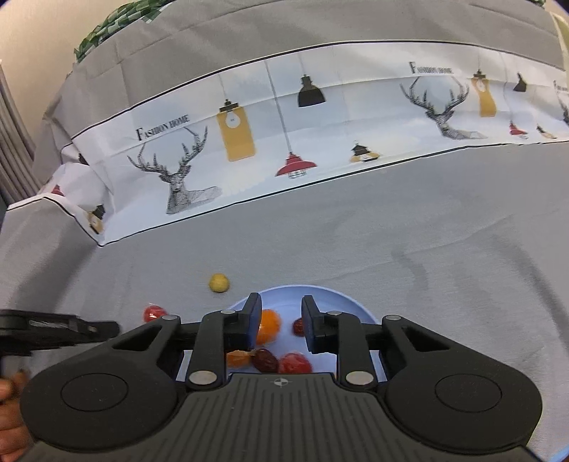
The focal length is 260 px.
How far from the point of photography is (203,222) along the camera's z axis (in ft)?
1.528

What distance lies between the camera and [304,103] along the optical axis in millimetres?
496

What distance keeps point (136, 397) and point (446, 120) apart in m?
0.689

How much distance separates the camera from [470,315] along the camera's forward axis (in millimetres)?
229

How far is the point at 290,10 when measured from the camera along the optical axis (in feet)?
1.294

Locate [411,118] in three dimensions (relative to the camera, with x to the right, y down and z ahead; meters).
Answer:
(0.290, -0.268, 0.502)

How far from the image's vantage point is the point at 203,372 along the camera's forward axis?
0.193 ft

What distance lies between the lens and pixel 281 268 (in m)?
0.351

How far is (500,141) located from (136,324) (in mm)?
818

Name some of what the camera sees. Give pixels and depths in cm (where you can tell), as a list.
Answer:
- white printed cloth band (320, 124)
- red fruit (294, 362): 22.8 cm
- blue plate (320, 290): 28.3 cm

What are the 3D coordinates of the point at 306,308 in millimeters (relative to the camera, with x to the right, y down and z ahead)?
(11, 32, 118)

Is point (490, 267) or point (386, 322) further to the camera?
point (490, 267)

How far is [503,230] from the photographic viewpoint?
0.286 m

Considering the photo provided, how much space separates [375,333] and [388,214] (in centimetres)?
31.6

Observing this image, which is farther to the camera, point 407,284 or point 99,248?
point 99,248

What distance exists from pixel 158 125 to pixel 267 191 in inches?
11.81

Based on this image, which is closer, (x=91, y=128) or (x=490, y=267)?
(x=490, y=267)

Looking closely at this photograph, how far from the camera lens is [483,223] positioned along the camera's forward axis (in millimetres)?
307
